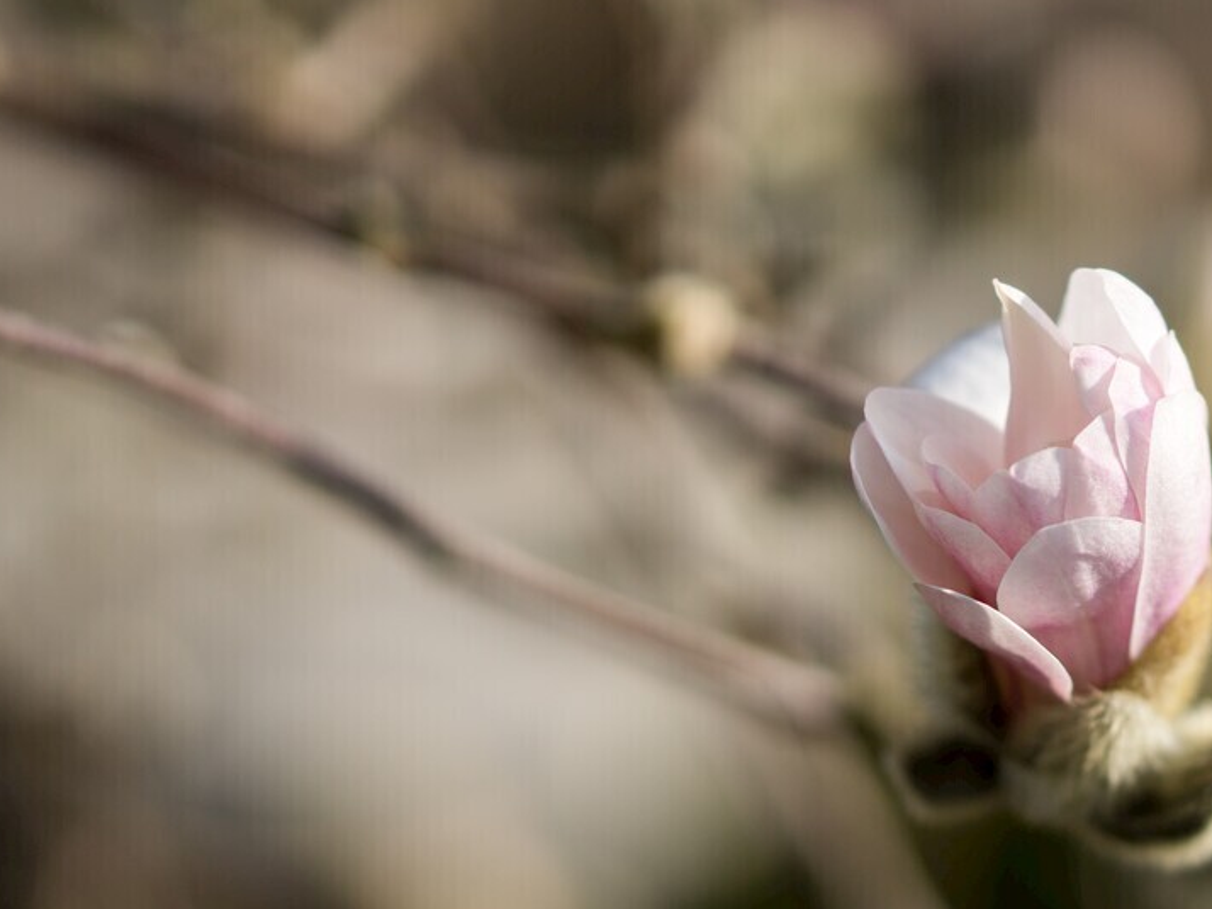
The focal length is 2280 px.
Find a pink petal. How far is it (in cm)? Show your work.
Pixel: (1172, 513)
Endpoints: (1134, 656), (1190, 391)
Apparent size = √((1190 − 1134)² + (656 − 391)²) = 271 px
Real size ≈ 2.4 cm
Depth = focal length × real size ÷ apparent size = 2280 × 2.4 ÷ 271 = 20.2 cm
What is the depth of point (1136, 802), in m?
0.228
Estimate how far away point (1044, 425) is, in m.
0.208
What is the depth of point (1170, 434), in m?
0.197
